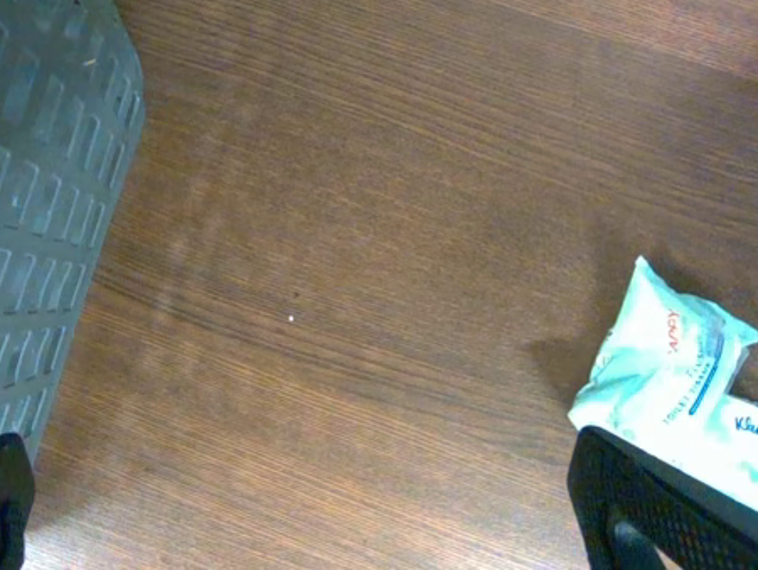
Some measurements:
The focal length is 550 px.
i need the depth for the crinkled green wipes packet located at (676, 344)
30.4 cm.
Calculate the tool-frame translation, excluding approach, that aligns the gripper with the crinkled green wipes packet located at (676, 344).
Right 20.8 cm / down 10.0 cm.
